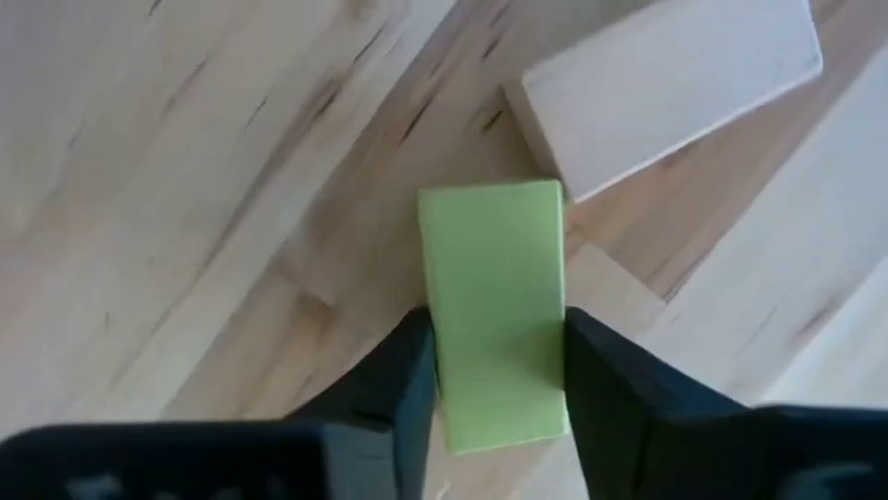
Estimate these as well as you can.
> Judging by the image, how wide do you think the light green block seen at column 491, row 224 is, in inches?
1.1
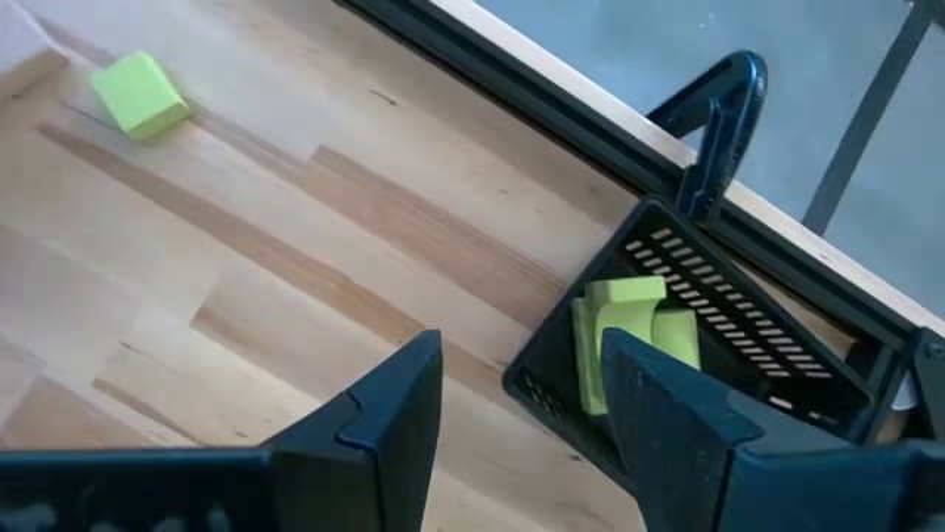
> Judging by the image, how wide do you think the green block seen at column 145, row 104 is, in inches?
1.2
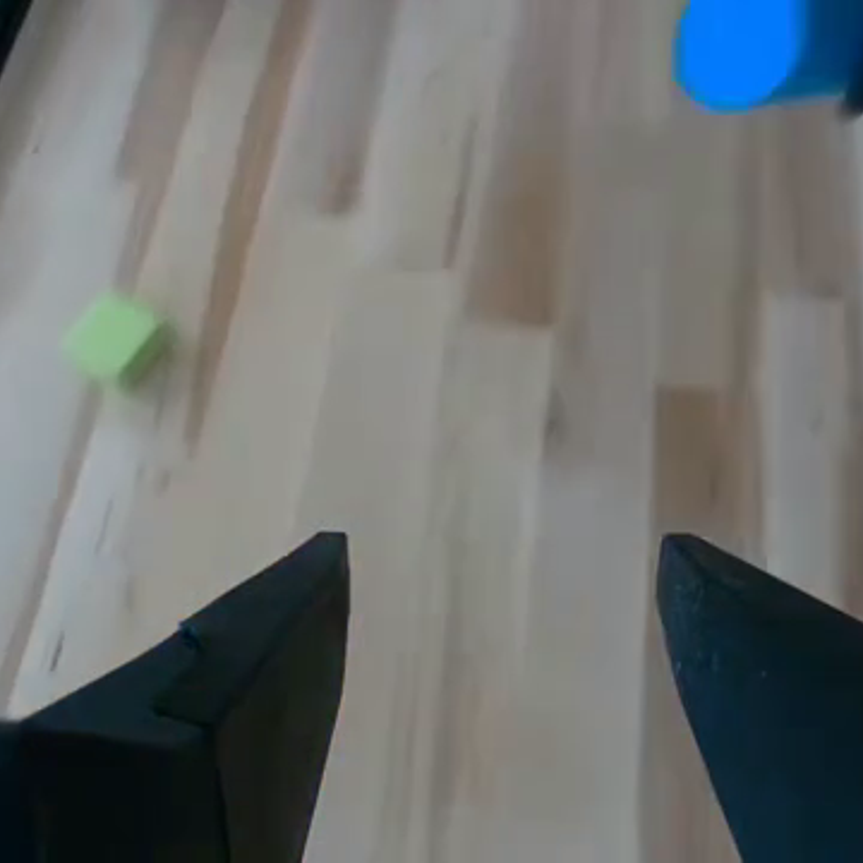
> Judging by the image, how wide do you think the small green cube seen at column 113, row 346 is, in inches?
1.3
